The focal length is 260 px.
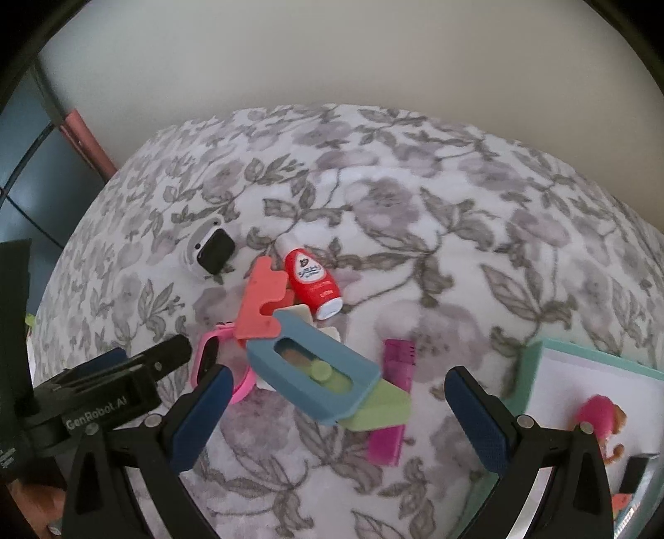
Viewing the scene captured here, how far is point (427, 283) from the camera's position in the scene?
0.175 m

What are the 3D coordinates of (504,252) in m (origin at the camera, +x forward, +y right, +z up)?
(0.172, 0.135, 0.032)

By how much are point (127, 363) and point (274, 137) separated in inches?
12.77

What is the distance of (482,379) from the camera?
0.465 ft

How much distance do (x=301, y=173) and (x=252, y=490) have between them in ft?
0.955

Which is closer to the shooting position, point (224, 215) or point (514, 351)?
point (514, 351)

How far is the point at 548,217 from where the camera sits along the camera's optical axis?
17.9cm

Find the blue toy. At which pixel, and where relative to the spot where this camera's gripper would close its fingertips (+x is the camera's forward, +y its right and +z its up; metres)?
(316, 375), offset (-0.014, -0.011, -0.003)

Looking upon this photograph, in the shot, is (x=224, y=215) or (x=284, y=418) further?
(x=224, y=215)

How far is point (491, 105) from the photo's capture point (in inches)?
9.04

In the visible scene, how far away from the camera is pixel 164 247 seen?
244 mm

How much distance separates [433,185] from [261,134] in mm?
259

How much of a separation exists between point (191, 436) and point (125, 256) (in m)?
0.322

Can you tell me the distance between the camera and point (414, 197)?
208 mm

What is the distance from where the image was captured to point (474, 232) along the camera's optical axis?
18.4 cm

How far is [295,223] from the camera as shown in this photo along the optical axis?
0.713ft

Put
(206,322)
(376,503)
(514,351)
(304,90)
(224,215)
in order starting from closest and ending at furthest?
(376,503) → (514,351) → (206,322) → (224,215) → (304,90)

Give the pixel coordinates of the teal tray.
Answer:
(602, 359)

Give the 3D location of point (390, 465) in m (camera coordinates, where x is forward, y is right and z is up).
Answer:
(0.130, 0.033, -0.108)
